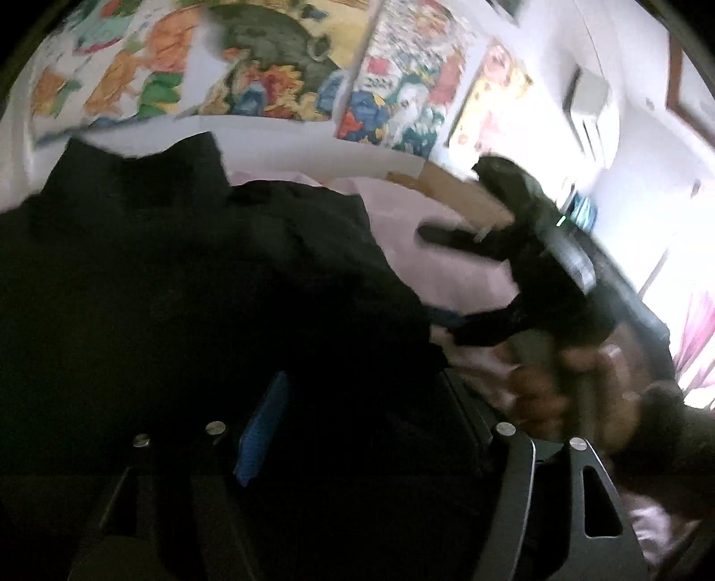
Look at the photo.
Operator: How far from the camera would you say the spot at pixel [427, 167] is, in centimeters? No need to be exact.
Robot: About 53cm.
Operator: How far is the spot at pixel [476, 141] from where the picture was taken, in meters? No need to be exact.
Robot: Roughly 0.61m from the viewpoint.
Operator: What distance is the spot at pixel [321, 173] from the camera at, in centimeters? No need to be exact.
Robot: 47cm from the camera.
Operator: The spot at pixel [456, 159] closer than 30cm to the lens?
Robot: No.
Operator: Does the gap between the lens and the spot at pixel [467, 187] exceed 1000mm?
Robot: No.
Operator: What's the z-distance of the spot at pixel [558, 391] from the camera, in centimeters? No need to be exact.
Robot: 14cm or so.
